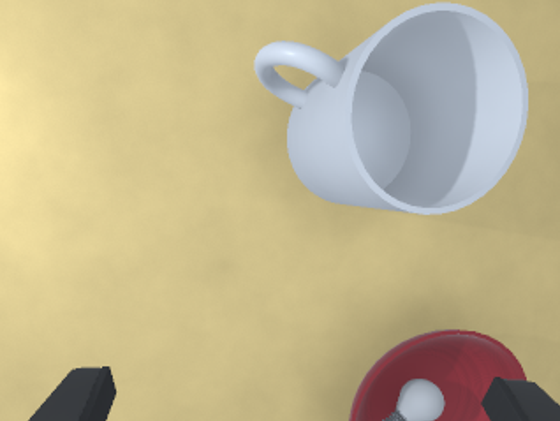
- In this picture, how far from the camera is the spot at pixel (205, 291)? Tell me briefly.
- Roughly 10.2 inches.
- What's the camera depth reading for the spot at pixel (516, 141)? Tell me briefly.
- Close to 7.8 inches.
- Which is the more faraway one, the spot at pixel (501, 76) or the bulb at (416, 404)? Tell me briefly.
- The bulb at (416, 404), by depth.
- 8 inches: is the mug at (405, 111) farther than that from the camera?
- yes
